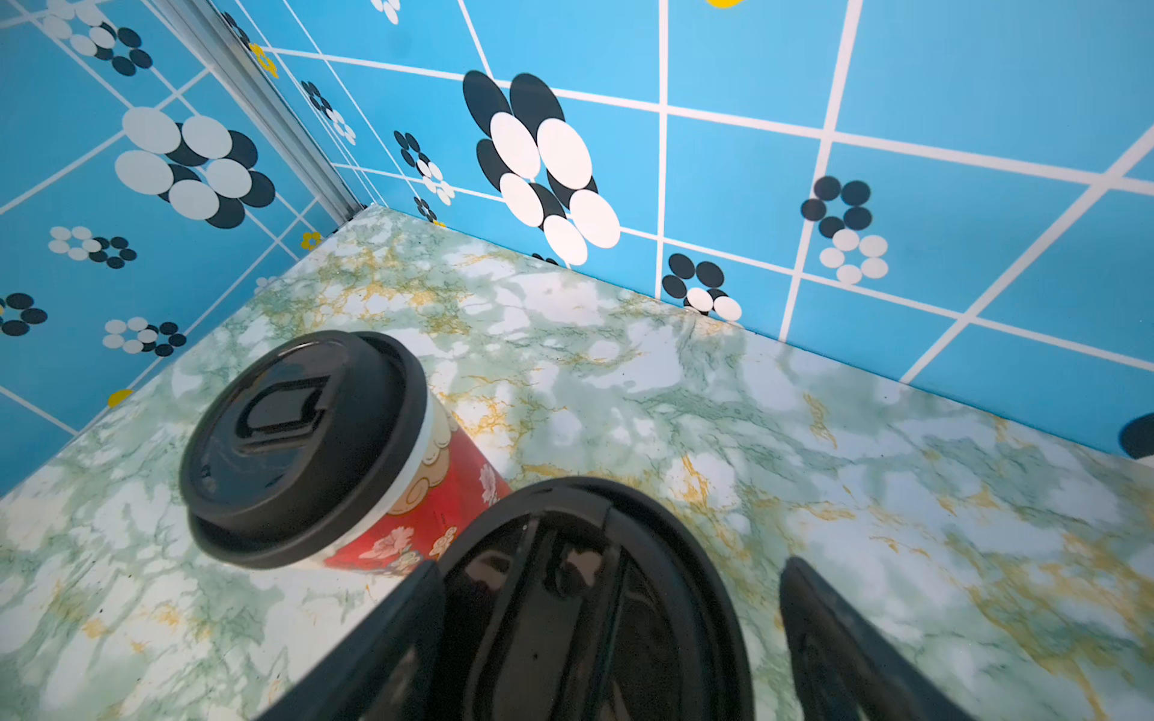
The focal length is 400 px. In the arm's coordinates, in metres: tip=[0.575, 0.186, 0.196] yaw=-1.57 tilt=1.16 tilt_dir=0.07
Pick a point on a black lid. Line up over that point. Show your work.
Black lid: pixel (302, 441)
Where the gripper would land: (653, 658)
Offset right in the image ≈ -0.100 m
Offset up in the image ≈ 0.041 m
Image right, in the arm's axes = (cos(yaw), sin(yaw)) = (cos(-1.57), sin(-1.57)) = (0.001, -1.000)
Image up, in the arm's axes = (-sin(yaw), cos(yaw)) = (1.000, 0.001)
Move = offset right × image right + offset up × image up = -0.100 × (0.001, -1.000) + 0.041 × (1.000, 0.001) = (0.041, 0.100) m
Target = tip + move = (0.575, 0.186) + (0.041, 0.100) = (0.616, 0.286) m
Distance to move = √(0.041² + 0.100²) = 0.108 m
Lined up already (within 0.02 m)? 0.108 ≥ 0.02, so no
